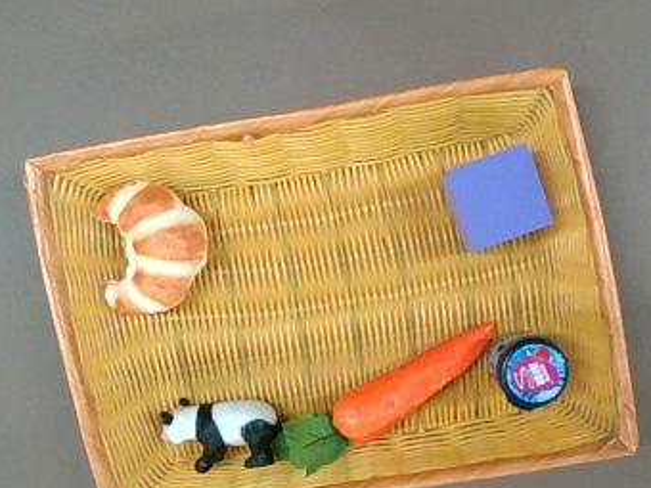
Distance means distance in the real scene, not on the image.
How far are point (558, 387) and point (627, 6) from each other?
30.5cm

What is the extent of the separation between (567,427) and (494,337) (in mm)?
88

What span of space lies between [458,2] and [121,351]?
37.7 cm

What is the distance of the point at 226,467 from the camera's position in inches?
22.74

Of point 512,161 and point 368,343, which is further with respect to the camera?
point 368,343

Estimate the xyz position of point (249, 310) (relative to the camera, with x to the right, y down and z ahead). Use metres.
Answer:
(-0.059, 0.054, 0.593)

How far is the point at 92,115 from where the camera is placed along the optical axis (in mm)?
613

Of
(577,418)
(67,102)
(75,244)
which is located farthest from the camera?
(67,102)

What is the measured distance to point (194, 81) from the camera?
0.605 m

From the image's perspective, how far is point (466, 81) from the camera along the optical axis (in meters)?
0.523

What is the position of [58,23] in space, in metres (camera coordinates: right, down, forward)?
(-0.207, -0.171, 0.617)

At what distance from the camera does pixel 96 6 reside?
0.614 meters

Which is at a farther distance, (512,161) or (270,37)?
(270,37)

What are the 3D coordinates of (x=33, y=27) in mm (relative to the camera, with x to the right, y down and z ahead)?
(-227, -168, 619)

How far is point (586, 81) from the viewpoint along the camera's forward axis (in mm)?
572

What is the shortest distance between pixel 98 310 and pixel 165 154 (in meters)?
0.131

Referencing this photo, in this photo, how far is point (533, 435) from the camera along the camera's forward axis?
1.770 feet

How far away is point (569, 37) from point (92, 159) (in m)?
0.371

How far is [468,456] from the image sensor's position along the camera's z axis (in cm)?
53.6

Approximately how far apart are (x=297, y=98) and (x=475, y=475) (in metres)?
0.318

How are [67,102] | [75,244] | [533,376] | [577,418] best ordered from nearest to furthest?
[533,376] < [577,418] < [75,244] < [67,102]

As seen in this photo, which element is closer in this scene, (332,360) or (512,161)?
(512,161)

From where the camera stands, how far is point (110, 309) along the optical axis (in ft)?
1.933
